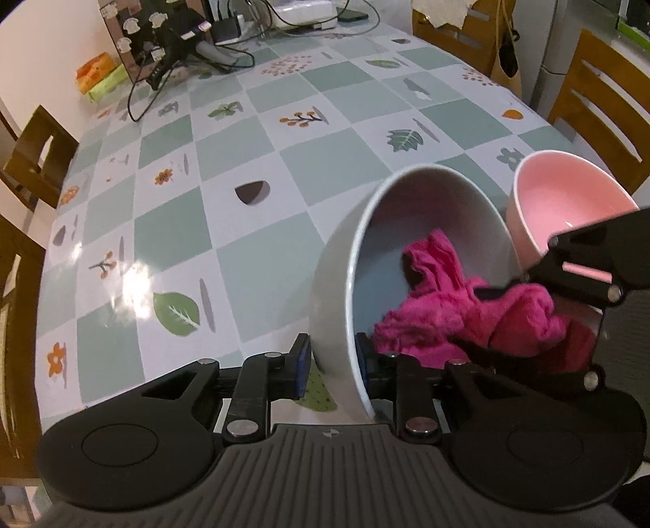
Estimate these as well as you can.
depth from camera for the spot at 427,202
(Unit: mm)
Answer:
approx. 170 millimeters
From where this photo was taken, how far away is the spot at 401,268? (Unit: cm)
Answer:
approx. 17.8 centimeters
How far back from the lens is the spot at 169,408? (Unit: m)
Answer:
approx. 0.062 meters
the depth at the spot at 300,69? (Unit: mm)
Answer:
approx. 458 millimeters
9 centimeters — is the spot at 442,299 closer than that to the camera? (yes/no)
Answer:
no
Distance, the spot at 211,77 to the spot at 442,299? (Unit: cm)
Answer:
approx. 60.5 centimeters
